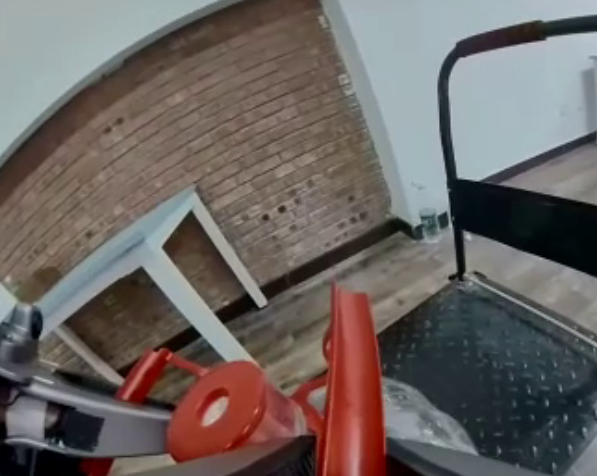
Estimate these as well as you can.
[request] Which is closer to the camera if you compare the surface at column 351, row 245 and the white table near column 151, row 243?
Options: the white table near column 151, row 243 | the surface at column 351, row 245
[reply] the white table near column 151, row 243
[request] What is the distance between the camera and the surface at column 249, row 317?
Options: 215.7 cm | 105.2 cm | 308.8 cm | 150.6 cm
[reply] 150.6 cm
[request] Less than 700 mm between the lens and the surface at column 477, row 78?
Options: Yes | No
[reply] No
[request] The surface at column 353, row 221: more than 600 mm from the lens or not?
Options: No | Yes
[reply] Yes
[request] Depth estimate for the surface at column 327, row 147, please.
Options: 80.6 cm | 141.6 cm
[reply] 141.6 cm
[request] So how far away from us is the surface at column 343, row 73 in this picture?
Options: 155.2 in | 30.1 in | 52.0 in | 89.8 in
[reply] 52.0 in
